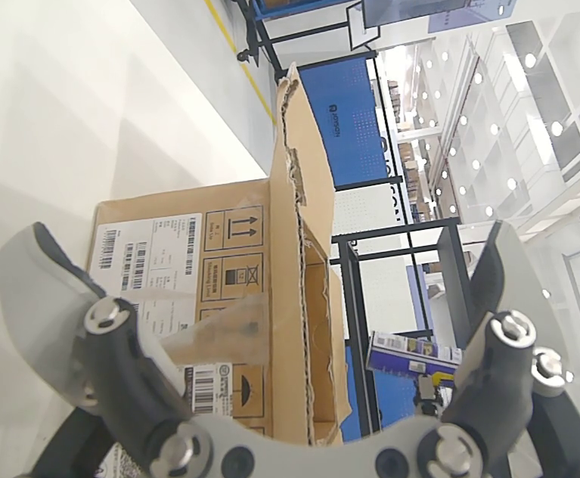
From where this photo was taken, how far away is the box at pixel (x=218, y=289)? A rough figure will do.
0.26 m.
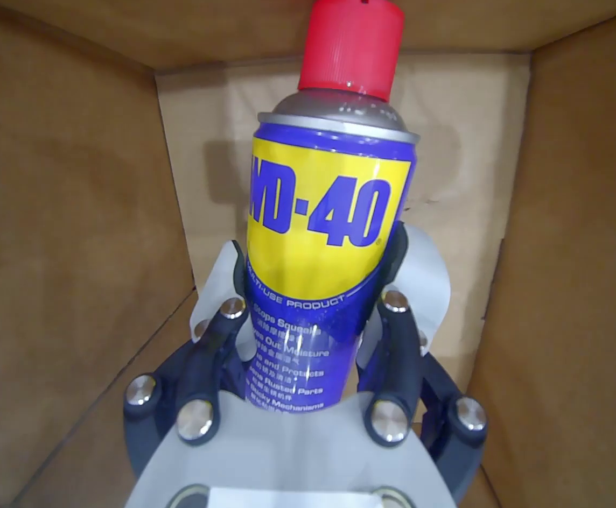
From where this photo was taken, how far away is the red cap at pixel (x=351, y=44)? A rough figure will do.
0.07 m.
